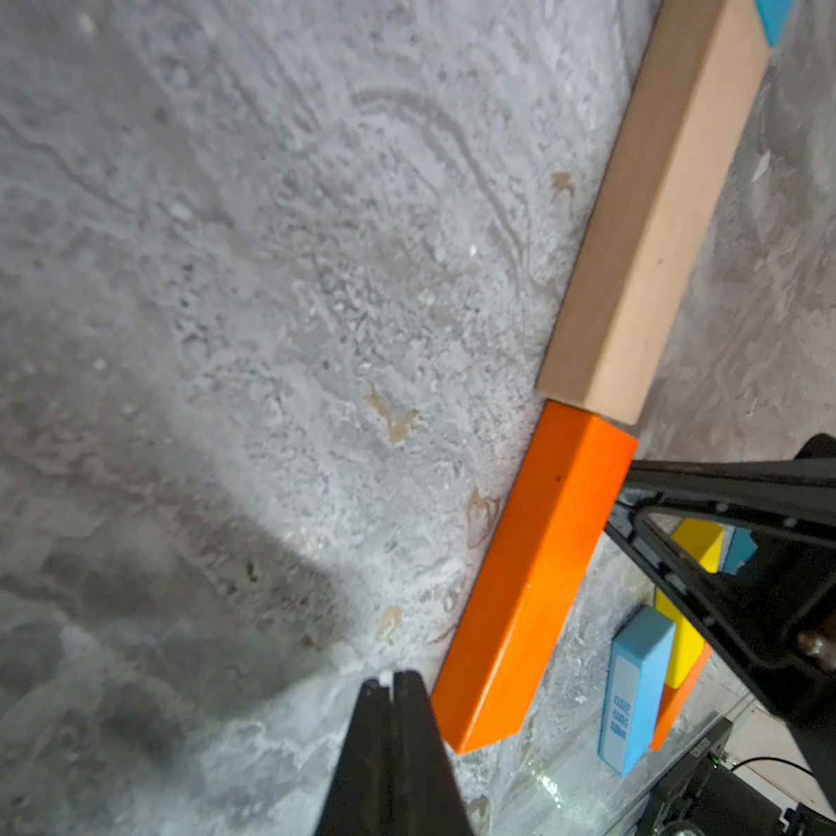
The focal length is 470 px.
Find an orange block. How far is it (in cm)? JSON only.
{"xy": [577, 460], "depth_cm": 11.3}
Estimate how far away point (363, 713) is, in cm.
7.8
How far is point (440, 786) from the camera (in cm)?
6.4
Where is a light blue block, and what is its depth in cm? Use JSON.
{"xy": [642, 646], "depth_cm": 20.2}
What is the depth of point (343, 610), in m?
0.10
